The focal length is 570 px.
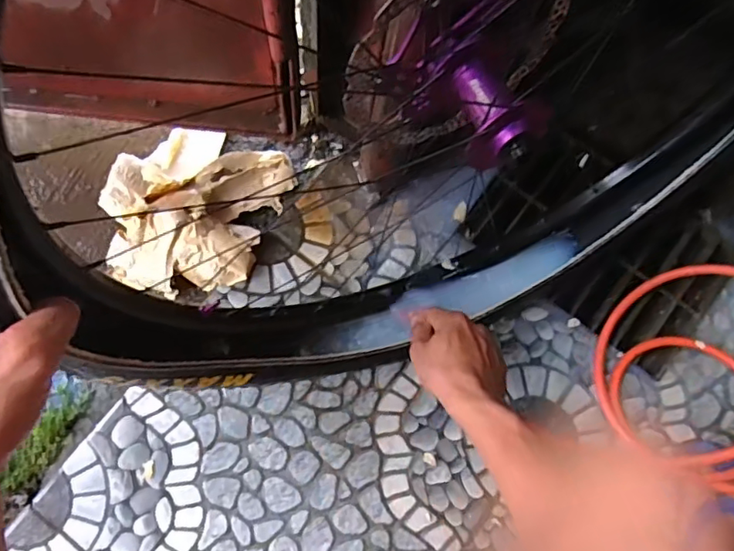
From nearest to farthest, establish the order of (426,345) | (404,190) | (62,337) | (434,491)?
(62,337) → (426,345) → (434,491) → (404,190)

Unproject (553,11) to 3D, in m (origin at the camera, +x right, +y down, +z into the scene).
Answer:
(0.135, -0.193, 0.429)

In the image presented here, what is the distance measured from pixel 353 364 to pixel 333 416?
7.6 centimetres

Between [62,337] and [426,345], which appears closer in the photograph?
[62,337]

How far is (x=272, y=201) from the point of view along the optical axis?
717 mm

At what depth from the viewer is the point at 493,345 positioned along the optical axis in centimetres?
58.5

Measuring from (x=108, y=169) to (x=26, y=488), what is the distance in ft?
1.280

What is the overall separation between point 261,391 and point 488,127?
1.328ft

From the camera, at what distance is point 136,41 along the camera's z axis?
23.32 inches

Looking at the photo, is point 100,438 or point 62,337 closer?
point 62,337

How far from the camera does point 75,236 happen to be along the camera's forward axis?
0.676 m

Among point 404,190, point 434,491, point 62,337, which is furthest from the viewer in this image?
point 404,190

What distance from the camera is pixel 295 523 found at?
616 millimetres

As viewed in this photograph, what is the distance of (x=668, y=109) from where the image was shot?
2.206 feet

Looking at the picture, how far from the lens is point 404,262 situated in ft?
2.320

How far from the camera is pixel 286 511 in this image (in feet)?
2.026

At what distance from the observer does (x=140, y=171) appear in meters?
0.684

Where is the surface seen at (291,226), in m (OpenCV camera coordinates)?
(-0.094, -0.061, 0.693)

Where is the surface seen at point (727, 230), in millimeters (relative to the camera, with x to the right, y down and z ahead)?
(453, -57, 766)

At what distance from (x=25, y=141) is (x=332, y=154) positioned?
400 millimetres

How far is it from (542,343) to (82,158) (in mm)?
621

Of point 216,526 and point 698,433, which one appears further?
point 698,433

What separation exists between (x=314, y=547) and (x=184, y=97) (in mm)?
534
